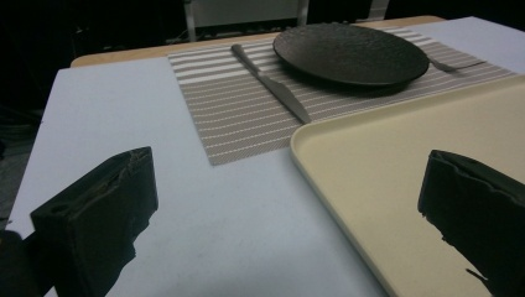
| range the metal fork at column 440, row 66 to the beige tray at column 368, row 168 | 272 millimeters |
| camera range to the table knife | 320 millimeters |
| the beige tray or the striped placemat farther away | The striped placemat |
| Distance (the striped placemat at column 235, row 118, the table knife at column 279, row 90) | 72 millimeters |
